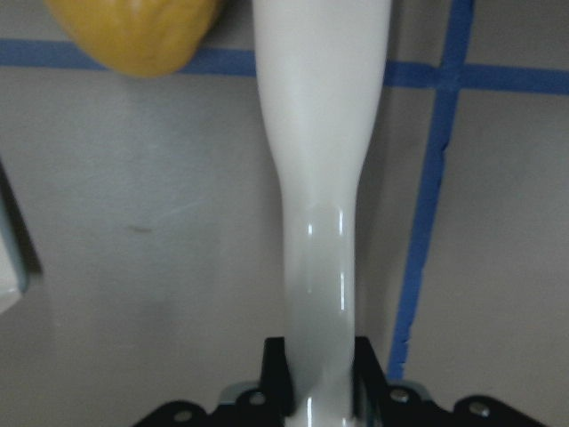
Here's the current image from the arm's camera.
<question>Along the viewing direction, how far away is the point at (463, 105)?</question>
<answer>It's 0.172 m away.</answer>
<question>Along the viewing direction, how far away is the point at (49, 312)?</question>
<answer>It's 0.196 m away.</answer>
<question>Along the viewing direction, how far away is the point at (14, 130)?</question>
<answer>It's 0.164 m away.</answer>
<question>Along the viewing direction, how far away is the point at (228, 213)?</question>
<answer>It's 0.183 m away.</answer>
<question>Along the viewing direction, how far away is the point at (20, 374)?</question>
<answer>It's 0.208 m away.</answer>
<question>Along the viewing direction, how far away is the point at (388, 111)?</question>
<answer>It's 0.171 m away.</answer>
